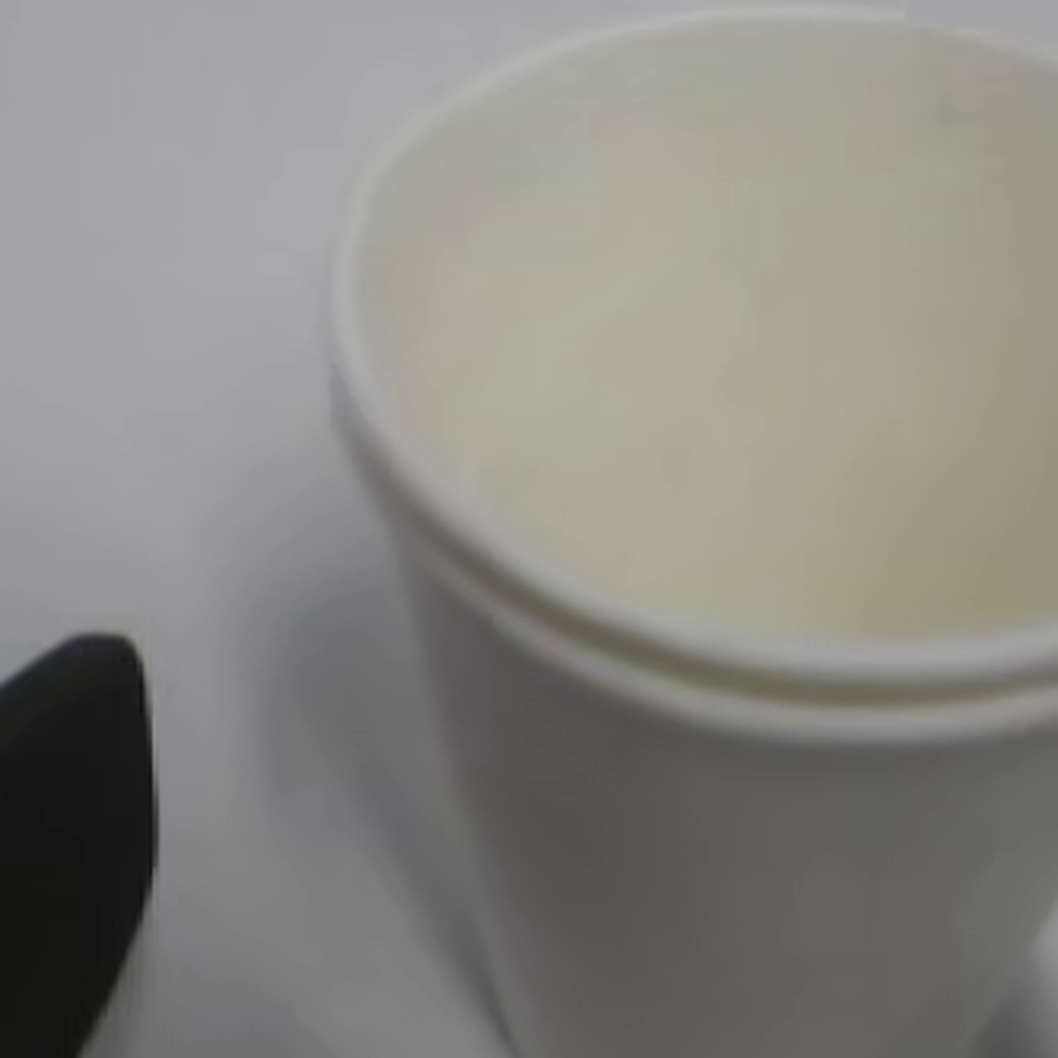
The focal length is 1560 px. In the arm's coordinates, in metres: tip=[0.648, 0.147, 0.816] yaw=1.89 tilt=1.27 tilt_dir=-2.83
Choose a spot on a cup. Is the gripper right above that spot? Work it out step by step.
Cup: at (840, 392)
Where the gripper would land: (694, 1034)
Gap right in the image ≈ 0.012 m
Gap up in the image ≈ 0.041 m
Image right, in the arm's axes = (cos(yaw), sin(yaw)) = (cos(1.89), sin(1.89)) = (-0.314, 0.949)
Image up, in the arm's axes = (-sin(yaw), cos(yaw)) = (-0.949, -0.314)
Move = gap right * image right + gap up * image up = 0.012 * (-0.314, 0.949) + 0.041 * (-0.949, -0.314) = (-0.043, -0.001) m
Target = tip + move = (0.648, 0.147) + (-0.043, -0.001) = (0.605, 0.146) m
Length of the move = sqrt((-0.043)^2 + (-0.001)^2) = 0.043 m
Lined up (within 0.02 m)? 0.043 >= 0.02, so no
